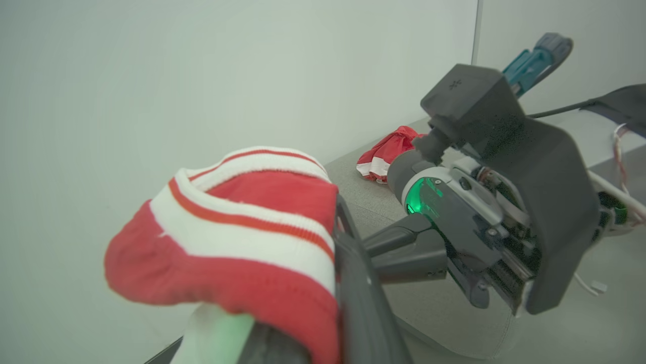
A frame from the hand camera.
Does pixel <358, 121> or pixel <286, 135> sit farther from the camera? Return JSON.
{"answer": "pixel <358, 121>"}
In three-dimensional space, how far apart are pixel <316, 66> and pixel <90, 259> (inches)? Return JSON.
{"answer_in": 26.6}
Which one is more distant from the lens: pixel <320, 98> or pixel <236, 44>? Return JSON.
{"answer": "pixel <320, 98>"}
How far away does pixel <90, 259> sit from the point where this was shot (inches)? Return JSON.
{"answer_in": 17.0}
how far away is pixel <333, 85> from the camera in this shot
Report lengths in inches. Return JSON.
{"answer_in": 29.3}
what's the real distance pixel <236, 44> to pixel <358, 121>
Report lengths in inches. Return JSON.
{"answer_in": 19.0}
Tell me the distance between the camera and pixel <316, 66>. Report lengths in inches. Return JSON.
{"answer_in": 26.7}
